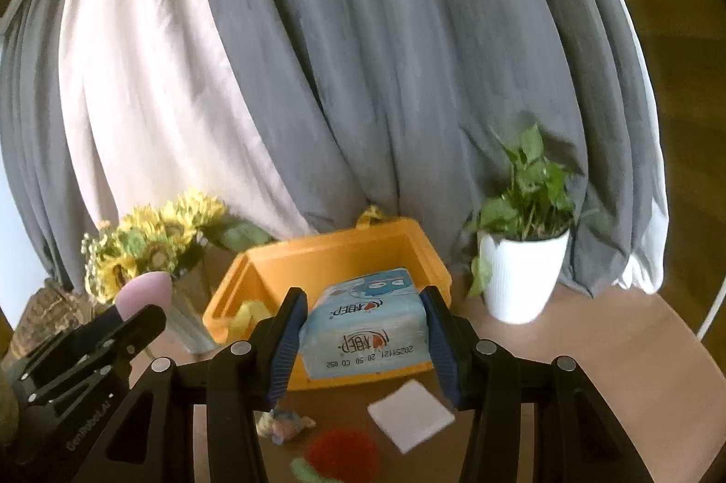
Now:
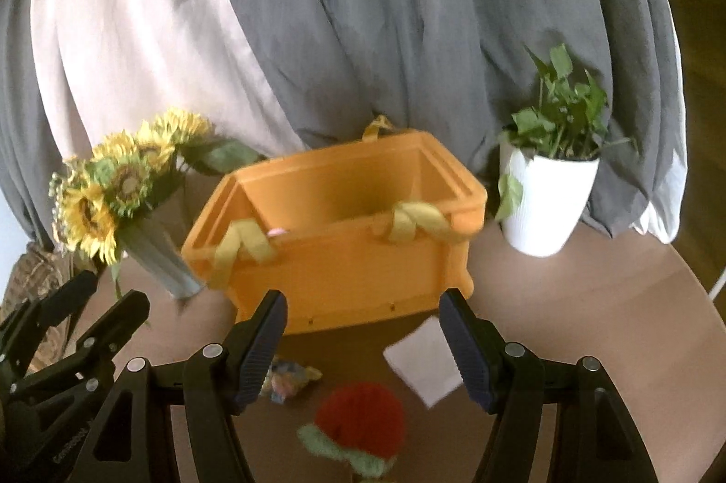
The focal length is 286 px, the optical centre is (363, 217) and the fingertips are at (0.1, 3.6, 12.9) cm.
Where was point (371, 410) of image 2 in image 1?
[351, 450]
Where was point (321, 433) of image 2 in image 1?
[308, 465]
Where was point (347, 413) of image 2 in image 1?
[330, 450]
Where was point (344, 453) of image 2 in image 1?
[324, 482]
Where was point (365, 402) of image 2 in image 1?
[345, 442]
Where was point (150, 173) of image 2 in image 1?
[176, 252]
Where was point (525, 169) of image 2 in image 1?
[495, 252]
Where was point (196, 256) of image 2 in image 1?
[215, 324]
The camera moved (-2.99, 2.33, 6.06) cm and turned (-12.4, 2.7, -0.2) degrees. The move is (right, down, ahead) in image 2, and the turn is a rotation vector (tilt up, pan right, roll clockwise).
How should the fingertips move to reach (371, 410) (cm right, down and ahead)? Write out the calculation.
In image 1: (351, 450)
Lens distortion: too large to triangulate
Depth by eye ≈ 17.5 cm
Right of the camera ≈ 0.6 cm
Down from the camera ≈ 14.3 cm
Offset = (right, down, depth) - fingertips = (0.6, 14.3, 17.5) - (0.1, 3.6, 12.9) = (0.5, 10.7, 4.6) cm
Would the fingertips close on that exact spot? no
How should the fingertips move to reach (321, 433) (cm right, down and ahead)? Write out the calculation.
In image 1: (308, 465)
Lens distortion: too large to triangulate
Depth by eye ≈ 16.1 cm
Right of the camera ≈ -3.0 cm
Down from the camera ≈ 15.6 cm
Offset = (right, down, depth) - fingertips = (-3.0, 15.6, 16.1) - (0.1, 3.6, 12.9) = (-3.1, 12.0, 3.2) cm
Would the fingertips close on that exact spot? no
